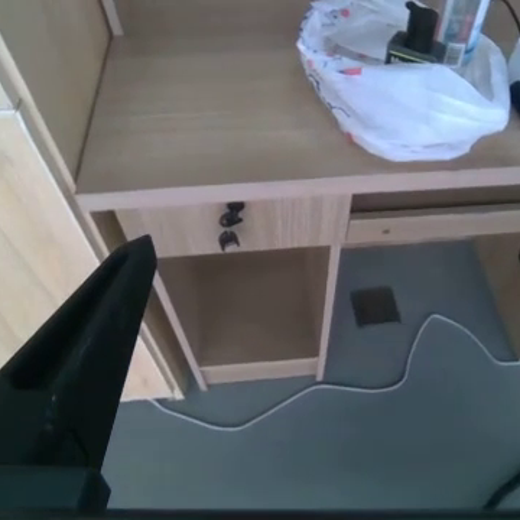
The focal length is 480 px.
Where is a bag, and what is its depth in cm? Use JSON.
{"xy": [409, 100], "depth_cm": 52.3}
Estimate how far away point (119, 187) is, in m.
0.542
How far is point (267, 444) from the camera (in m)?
1.049
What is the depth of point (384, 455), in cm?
104.7
